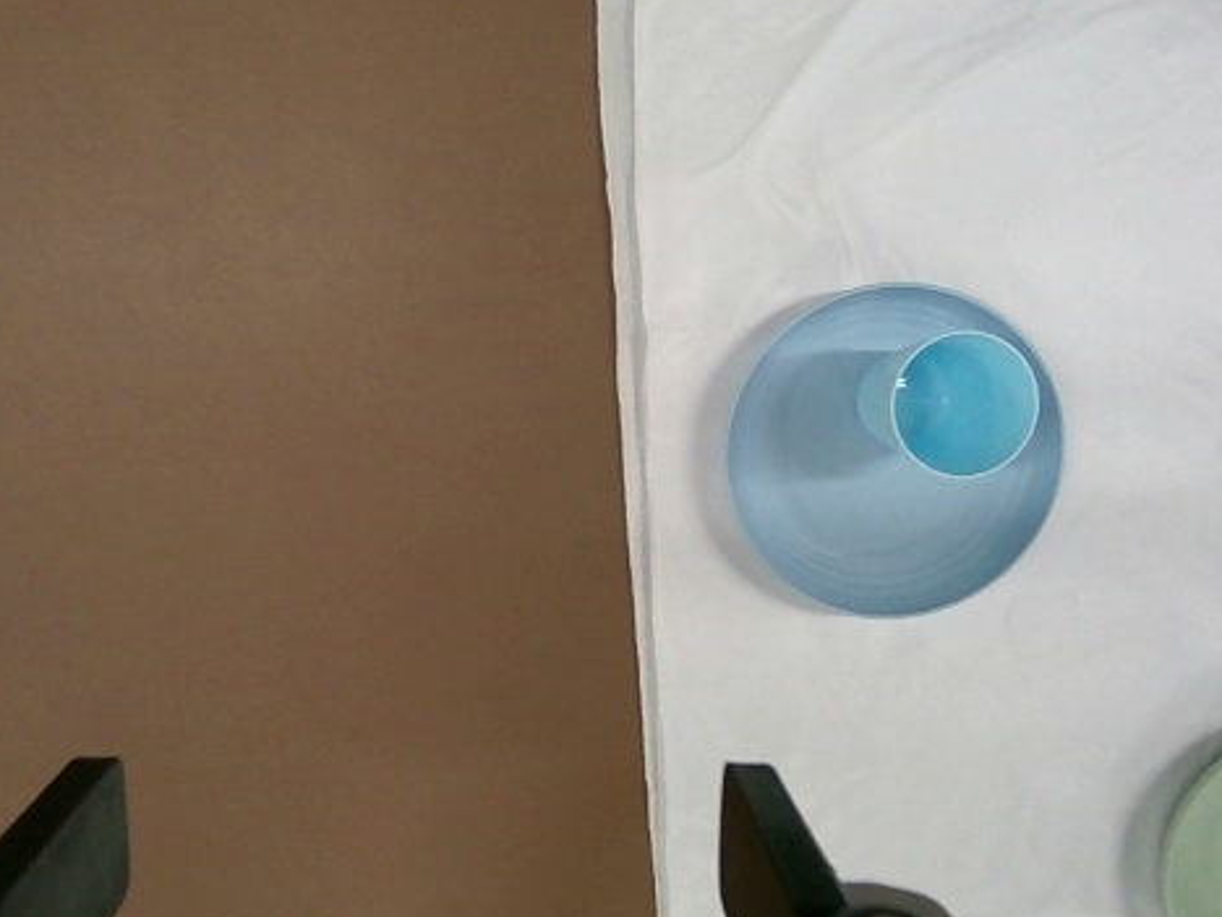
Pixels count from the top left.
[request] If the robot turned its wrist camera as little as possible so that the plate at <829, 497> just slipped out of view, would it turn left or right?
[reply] Left
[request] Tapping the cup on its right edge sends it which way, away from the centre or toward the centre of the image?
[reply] Toward the centre
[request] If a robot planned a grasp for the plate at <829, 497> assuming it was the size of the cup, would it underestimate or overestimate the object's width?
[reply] Underestimate
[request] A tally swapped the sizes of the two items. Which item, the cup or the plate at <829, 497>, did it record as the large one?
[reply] The cup
